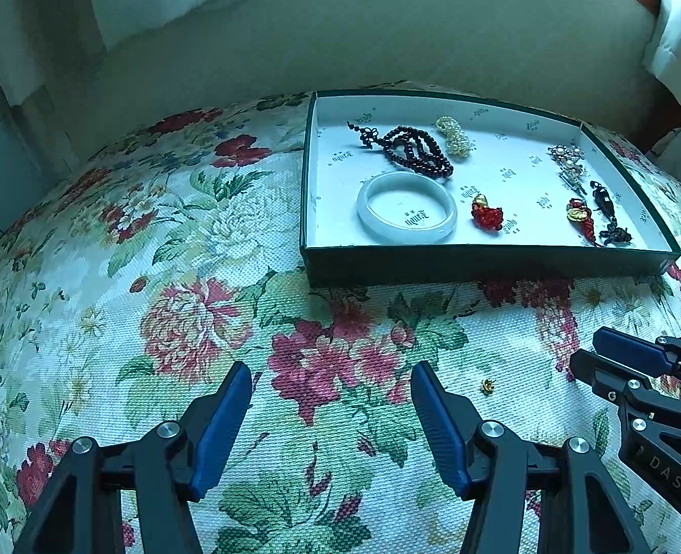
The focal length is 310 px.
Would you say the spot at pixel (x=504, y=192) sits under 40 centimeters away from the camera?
Yes.
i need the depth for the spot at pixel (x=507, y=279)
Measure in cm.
Approx. 17.9 centimeters.
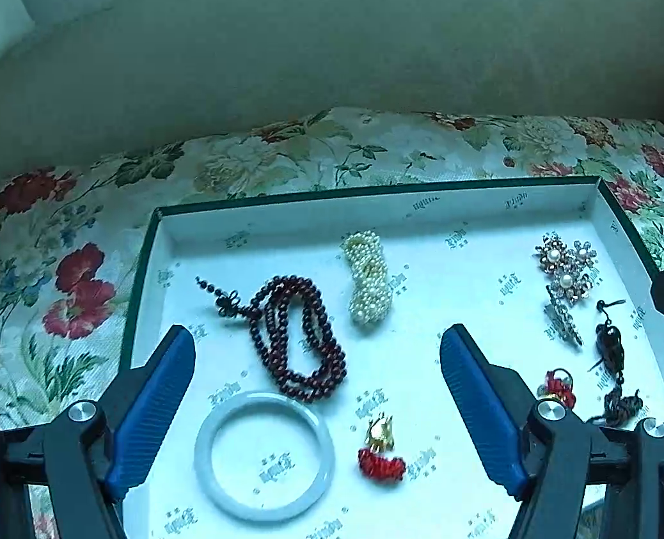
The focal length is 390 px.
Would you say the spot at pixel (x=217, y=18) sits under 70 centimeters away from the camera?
Yes.
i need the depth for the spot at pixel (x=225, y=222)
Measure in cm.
Approx. 25.0 centimeters.
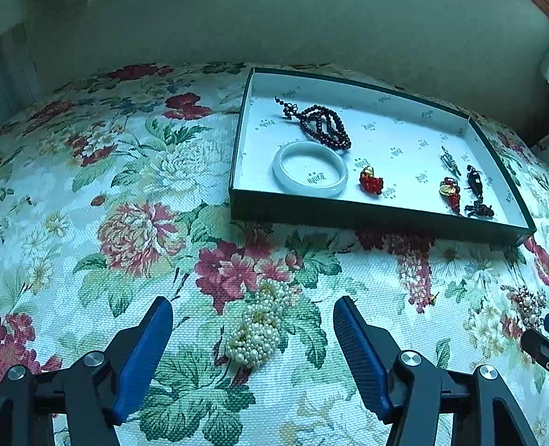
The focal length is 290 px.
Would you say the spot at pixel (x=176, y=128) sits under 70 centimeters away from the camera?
Yes.
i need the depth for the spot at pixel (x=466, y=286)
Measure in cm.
Approx. 21.2 centimeters.
